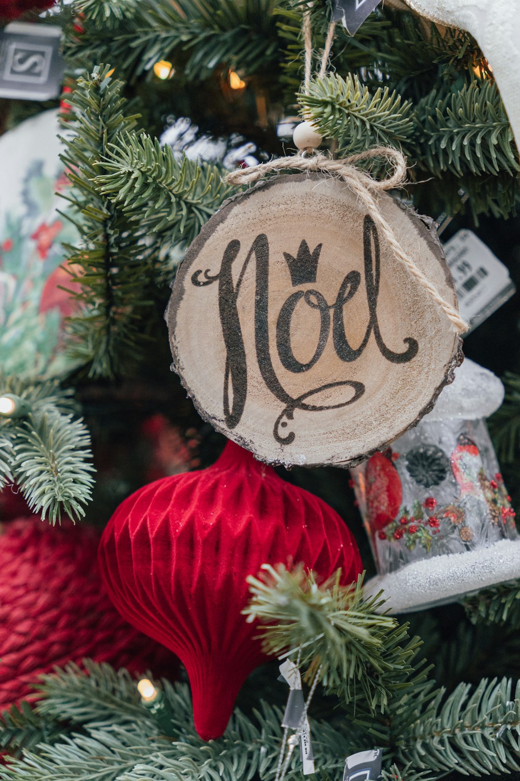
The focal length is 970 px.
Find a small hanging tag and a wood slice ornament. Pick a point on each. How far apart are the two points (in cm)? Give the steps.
Small hanging tag: pixel (297, 714), depth ≈ 30.6 cm
Wood slice ornament: pixel (311, 323), depth ≈ 32.2 cm
Difference across the image ≈ 12.5 cm
Depth difference = 32.2 − 30.6 = 1.6 cm
Total distance = √(difference across the image² + depth difference²) = √(12.5² + 1.6²) = 12.6 cm
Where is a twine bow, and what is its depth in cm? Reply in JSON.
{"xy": [365, 195], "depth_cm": 30.7}
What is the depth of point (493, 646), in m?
0.385
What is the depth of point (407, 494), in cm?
34.9
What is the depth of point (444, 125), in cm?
33.5
